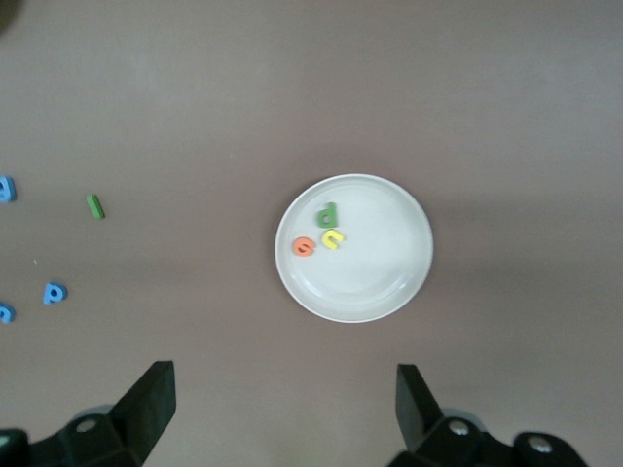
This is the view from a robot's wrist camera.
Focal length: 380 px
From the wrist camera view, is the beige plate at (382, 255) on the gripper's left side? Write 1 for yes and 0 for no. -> 0
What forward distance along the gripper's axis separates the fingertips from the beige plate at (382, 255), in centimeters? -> 33.6 cm.
